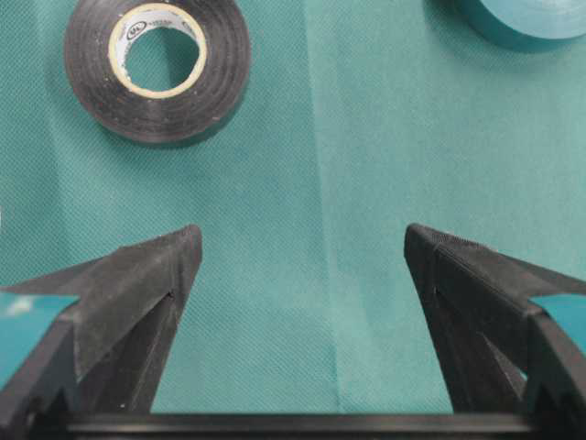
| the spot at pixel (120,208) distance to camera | 234 millimetres |
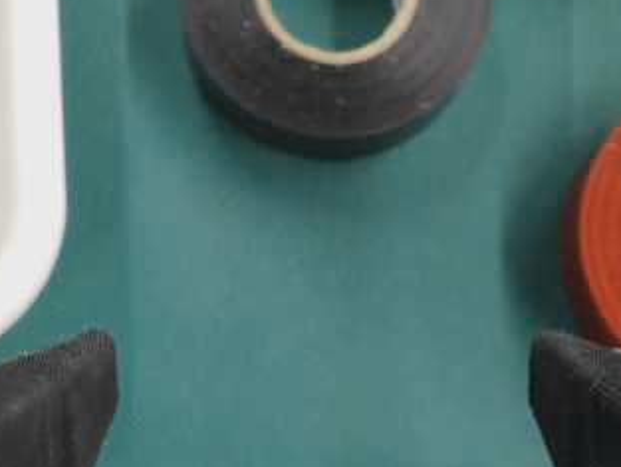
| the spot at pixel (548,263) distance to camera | 292 millimetres |
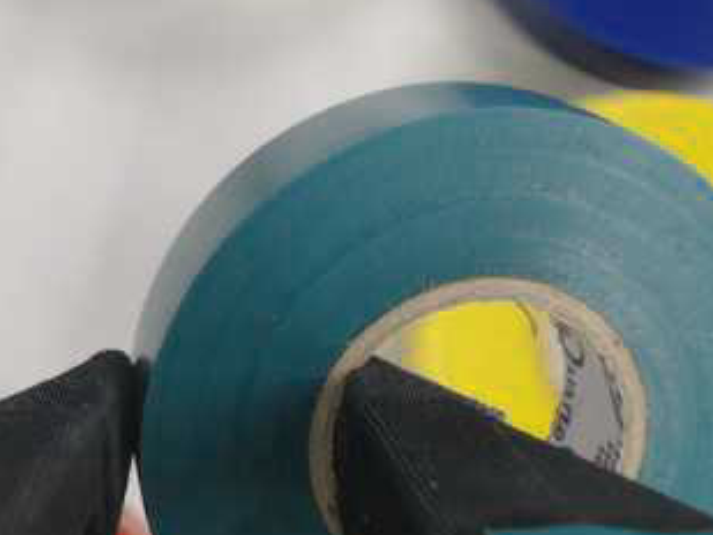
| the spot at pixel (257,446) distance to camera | 135 millimetres |
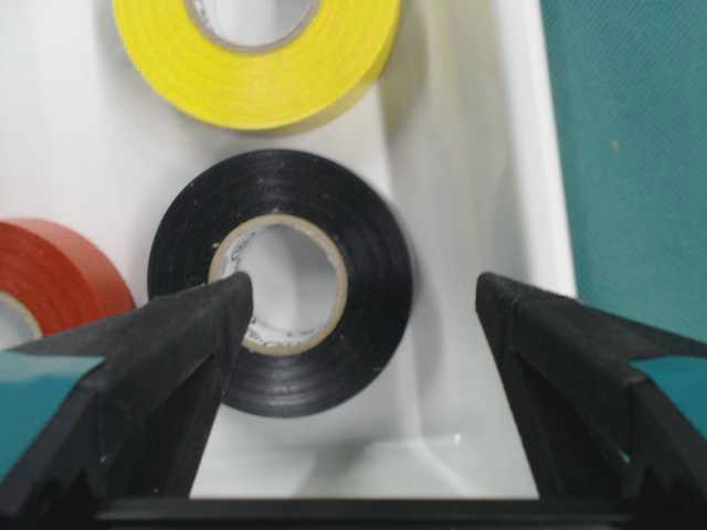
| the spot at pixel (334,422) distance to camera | 201 millimetres |
